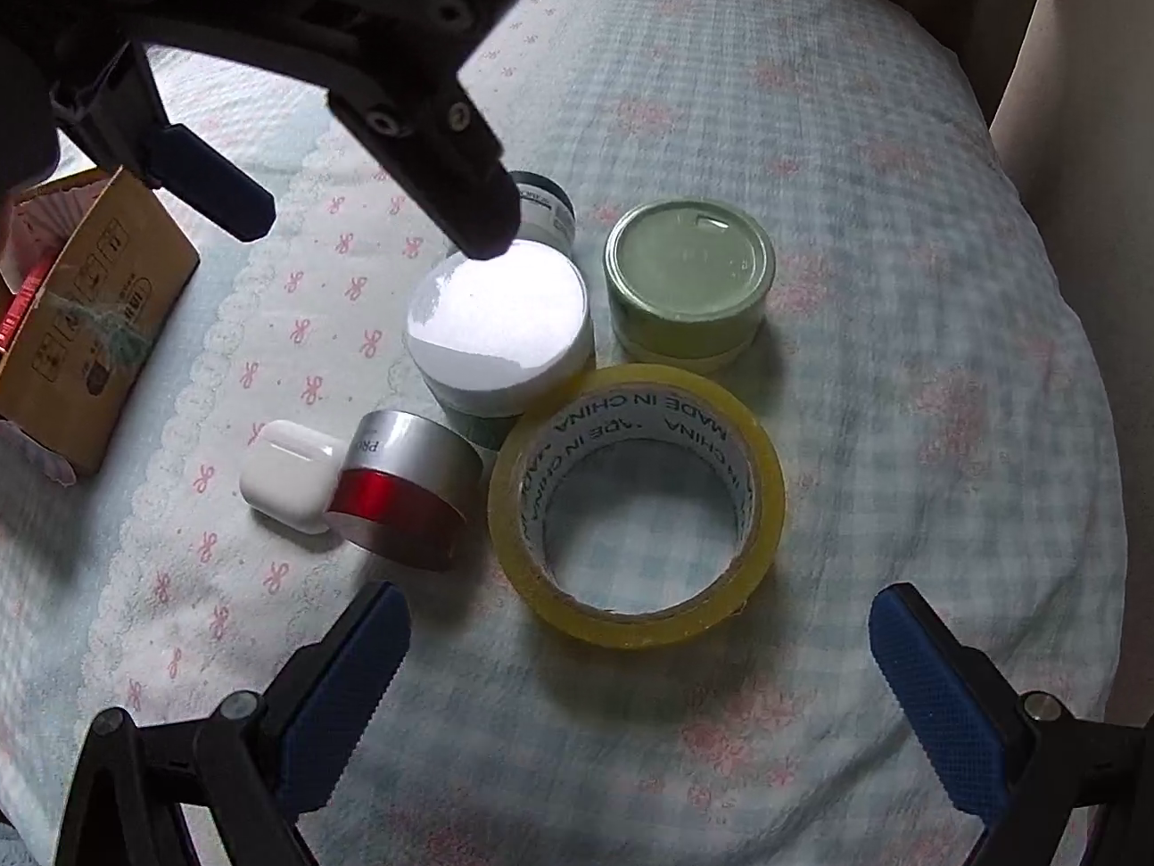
### Is the yellow tape roll small enough across to fit a 15 cm opening? (Y/N)
Y

### distance camera the yellow tape roll
19.7 cm or so.

